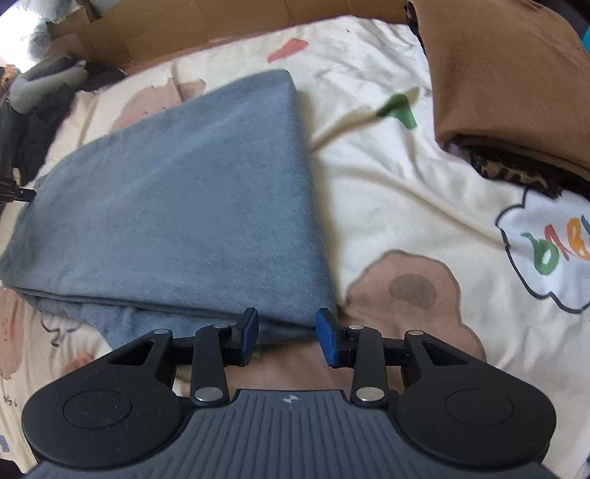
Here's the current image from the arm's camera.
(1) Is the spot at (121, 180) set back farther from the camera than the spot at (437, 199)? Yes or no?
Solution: Yes.
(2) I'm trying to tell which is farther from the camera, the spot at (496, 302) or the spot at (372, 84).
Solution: The spot at (372, 84).
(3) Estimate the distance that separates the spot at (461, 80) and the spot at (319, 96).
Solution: 0.159m.
